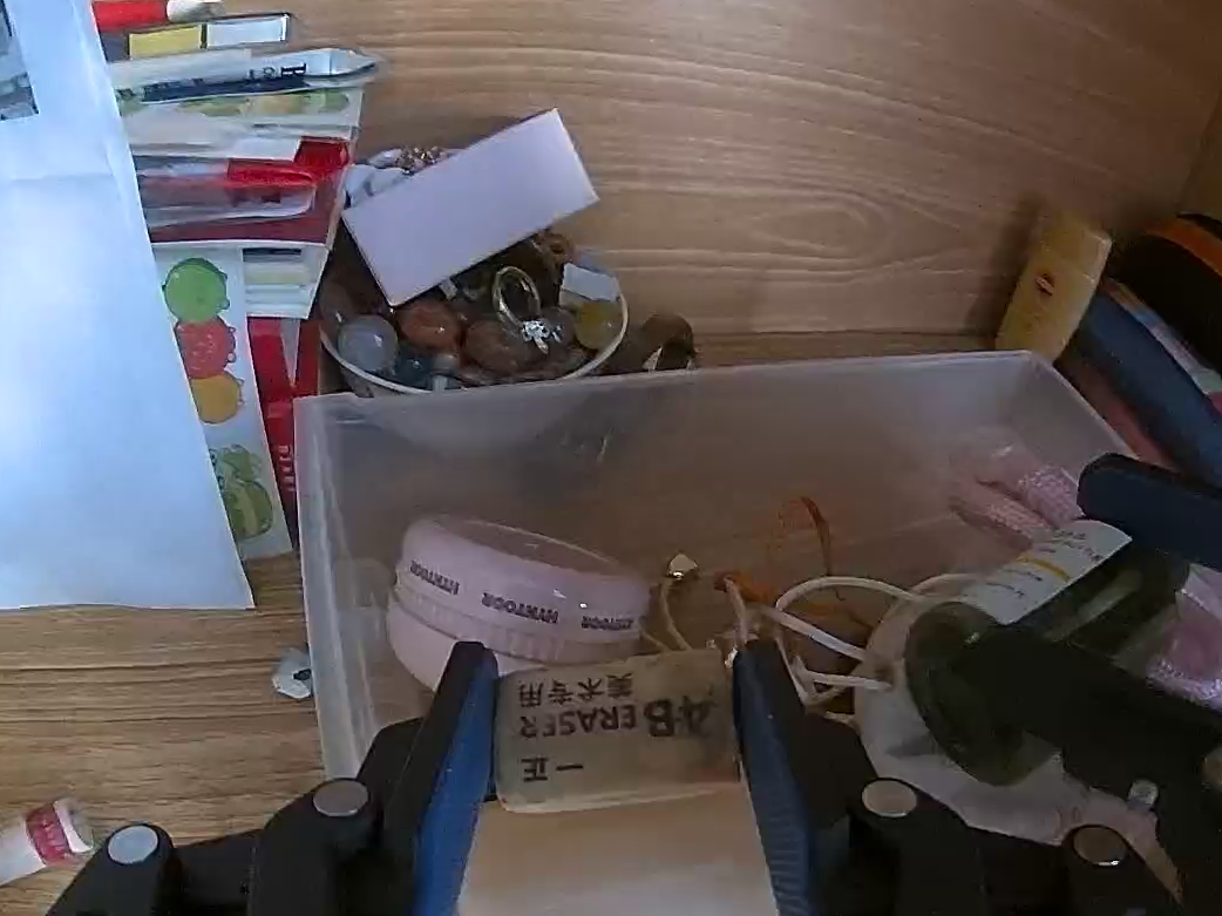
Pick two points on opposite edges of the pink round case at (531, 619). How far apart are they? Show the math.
Physical span: about 5.8 cm
Edge pixels: (391, 589), (641, 644)
Apparent span = sqrt((641 - 391)^2 + (644 - 589)^2) = 256 px
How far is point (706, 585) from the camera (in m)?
0.231
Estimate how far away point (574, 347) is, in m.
0.229
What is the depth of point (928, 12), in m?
0.253
